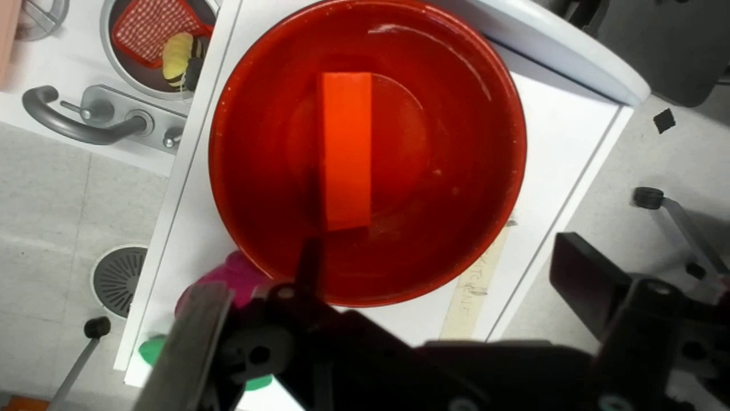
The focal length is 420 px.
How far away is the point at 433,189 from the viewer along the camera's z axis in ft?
0.847

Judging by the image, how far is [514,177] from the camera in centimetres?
21.6

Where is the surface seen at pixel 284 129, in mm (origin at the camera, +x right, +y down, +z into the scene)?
(-47, -45, 248)

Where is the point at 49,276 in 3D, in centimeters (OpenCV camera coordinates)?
(-83.9, 19.0, 111.7)

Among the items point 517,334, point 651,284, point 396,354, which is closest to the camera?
point 396,354

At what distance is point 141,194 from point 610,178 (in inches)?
51.69

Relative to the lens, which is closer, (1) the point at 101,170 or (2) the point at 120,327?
(1) the point at 101,170

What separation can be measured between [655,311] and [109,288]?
4.306 ft

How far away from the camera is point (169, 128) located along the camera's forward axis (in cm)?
58.8

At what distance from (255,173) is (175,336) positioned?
150mm

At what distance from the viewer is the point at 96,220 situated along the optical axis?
42.56 inches

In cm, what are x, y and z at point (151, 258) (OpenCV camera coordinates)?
(-13.4, 3.4, 26.6)

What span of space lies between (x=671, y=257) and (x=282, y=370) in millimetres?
1625

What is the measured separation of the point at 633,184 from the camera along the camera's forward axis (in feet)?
4.126

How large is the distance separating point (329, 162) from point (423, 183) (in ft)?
0.206

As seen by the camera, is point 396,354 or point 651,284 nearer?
point 396,354

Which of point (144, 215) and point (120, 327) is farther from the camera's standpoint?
point (120, 327)

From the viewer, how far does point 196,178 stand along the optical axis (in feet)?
0.831

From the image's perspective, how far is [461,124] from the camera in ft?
0.774

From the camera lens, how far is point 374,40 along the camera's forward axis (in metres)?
0.219

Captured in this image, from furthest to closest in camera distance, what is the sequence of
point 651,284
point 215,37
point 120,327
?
point 120,327 > point 215,37 > point 651,284

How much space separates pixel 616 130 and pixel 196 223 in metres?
0.276

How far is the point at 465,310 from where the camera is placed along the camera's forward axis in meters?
0.305
